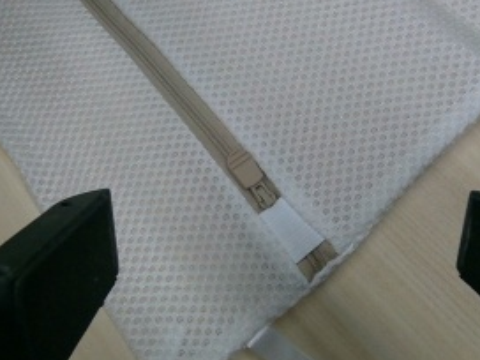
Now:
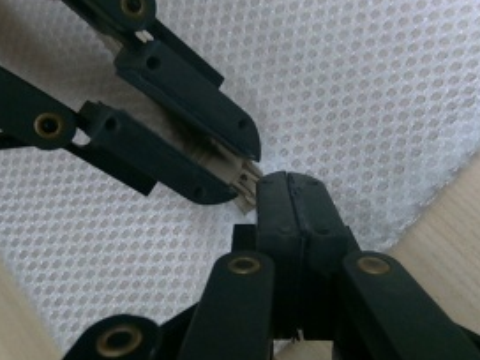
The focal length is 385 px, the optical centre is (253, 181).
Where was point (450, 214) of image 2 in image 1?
[397, 225]
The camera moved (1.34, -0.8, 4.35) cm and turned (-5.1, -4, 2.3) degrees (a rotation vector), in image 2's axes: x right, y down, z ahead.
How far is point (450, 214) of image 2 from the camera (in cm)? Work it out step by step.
In image 1: (397, 225)
Lens distortion: small
With the camera's turn undone = (397, 225) rotated by (5.1, 4, -2.3) degrees = (429, 185)
Parallax in y = 185 - 214 = -29 px
Pixels from centre = 185 - 181 = 4 px
Depth = (focal length * move down - pixels from centre * move ahead) / parallax = (385 * (-0.8) - 4 * 4.35) / (-29) = (-308 - 17.4) / (-29) = -325.4 / (-29) = 11.2 cm
